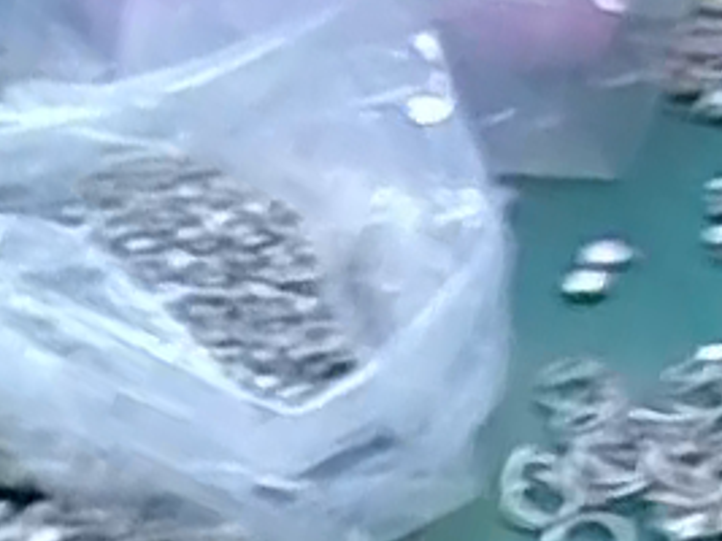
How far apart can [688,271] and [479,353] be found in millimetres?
120

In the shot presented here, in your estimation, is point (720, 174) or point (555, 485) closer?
point (555, 485)

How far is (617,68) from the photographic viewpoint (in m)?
0.659

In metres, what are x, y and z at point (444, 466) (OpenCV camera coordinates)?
(0.023, 0.053, 0.452)

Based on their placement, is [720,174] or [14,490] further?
[720,174]

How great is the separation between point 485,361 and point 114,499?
111mm

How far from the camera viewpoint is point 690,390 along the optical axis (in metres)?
0.491

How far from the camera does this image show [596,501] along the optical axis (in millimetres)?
453

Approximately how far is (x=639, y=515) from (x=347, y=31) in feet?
0.604

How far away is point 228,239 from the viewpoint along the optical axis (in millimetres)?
502

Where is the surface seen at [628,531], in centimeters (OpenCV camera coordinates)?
(7.1, 6.9, 44.3)

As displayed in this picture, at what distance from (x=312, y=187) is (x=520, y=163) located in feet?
0.330

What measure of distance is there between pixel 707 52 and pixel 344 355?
26.9cm

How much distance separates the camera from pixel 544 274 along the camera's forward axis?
55.0cm

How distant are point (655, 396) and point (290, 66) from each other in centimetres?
15.9

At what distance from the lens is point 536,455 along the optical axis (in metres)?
0.466

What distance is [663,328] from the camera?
1.715ft

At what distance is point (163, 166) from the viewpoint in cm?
53.1

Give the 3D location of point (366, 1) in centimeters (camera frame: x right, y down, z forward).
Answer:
(0.2, -8.7, 53.2)

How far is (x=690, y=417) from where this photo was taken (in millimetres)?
474
